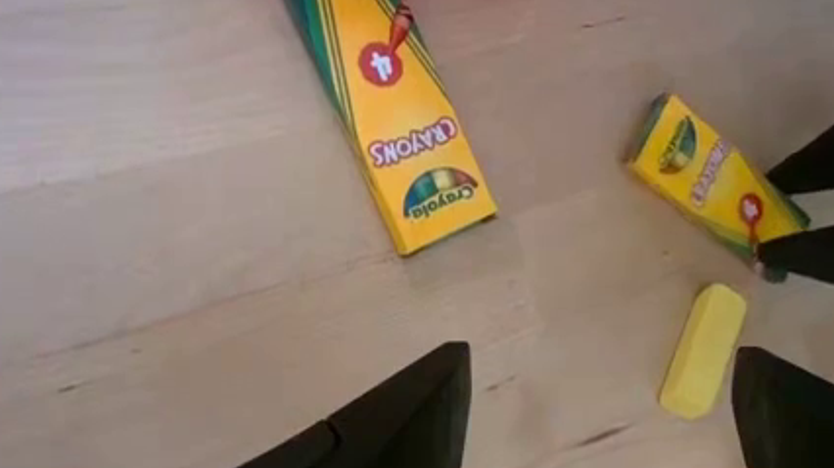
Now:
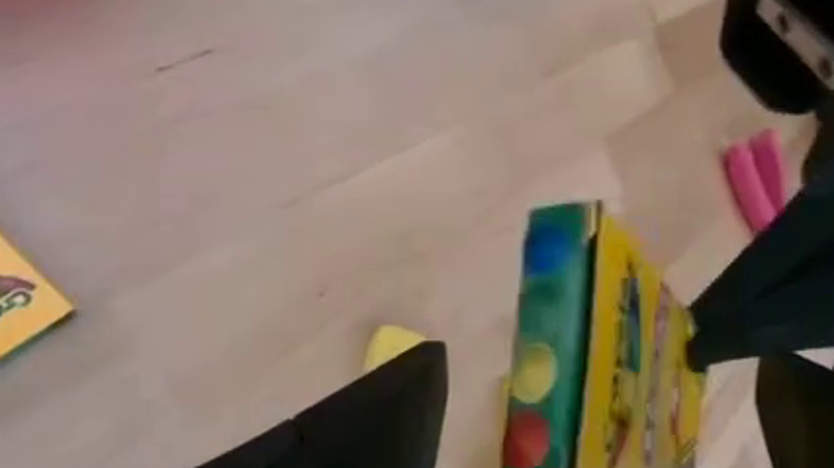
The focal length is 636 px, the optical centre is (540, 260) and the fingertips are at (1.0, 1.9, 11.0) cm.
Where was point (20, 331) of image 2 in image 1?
[461, 219]
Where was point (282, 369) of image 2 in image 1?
[625, 306]
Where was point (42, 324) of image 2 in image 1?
[474, 217]
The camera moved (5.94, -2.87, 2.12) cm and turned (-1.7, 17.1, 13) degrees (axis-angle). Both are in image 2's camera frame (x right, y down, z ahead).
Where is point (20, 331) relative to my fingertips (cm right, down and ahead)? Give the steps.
Match in image 1: (461, 219)
Lens distortion: small
With the camera's turn undone = (461, 219) rotated by (1.7, -17.1, -13) degrees = (245, 239)
Disparity in x = 245 - 20 = 225 px
Pixels from centre = 245 - 540 = -295 px
Depth = (focal length · move right - pixels from centre · move ahead) / disparity = (636 · 5.94 - (-295) · 2.12) / 225 = (3777.84 - (-625.4)) / 225 = 4403.24 / 225 = 19.6 cm
Right of the camera ≈ -16.3 cm
Down from the camera ≈ 2.2 cm
From the fingertips = (right, down, depth) - fingertips = (-16.3, 2.2, 19.6) - (1.0, 1.9, 11.0) = (-17.3, 0.3, 8.6) cm
Between the fingers? no
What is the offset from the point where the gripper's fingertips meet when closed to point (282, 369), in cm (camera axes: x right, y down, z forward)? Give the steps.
Match in image 1: (625, 306)
Lens distortion: small
With the camera's turn undone = (625, 306) rotated by (1.7, -17.1, -13) degrees = (441, 288)
Disparity in x = 441 - 282 = 159 px
Pixels from centre = 441 - 540 = -99 px
Depth = (focal length · move right - pixels from centre · move ahead) / disparity = (636 · 5.94 - (-99) · 2.12) / 159 = (3777.84 - (-209.88)) / 159 = 3987.72 / 159 = 25.1 cm
Right of the camera = (x - centre x) · depth / focal length = (282 - 540) · 25.1 / 636 = -10.2 cm
Down from the camera = (y - centre y) · depth / focal length = (369 - 260) · 25.1 / 636 = 4.3 cm
From the fingertips = (right, down, depth) - fingertips = (-10.2, 4.3, 25.1) - (1.0, 1.9, 11.0) = (-11.2, 2.4, 14.1) cm
Between the fingers? no
